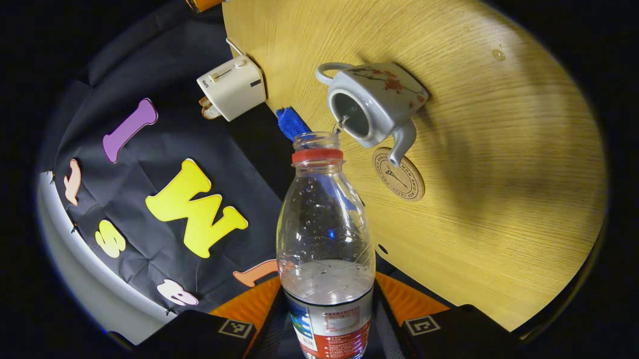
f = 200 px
the surface at <233, 178> distance from viewpoint	24.2 in.
greater camera distance (the surface at <452, 289>, the surface at <358, 246>)	The surface at <452, 289>.
the surface at <487, 140> camera distance	4.1 in.
viewer distance to the surface at <210, 187>	23.6 in.
point-to-point distance the surface at <233, 178>–the surface at <358, 246>	24.1 in.
depth of the surface at <318, 86>	11.1 in.
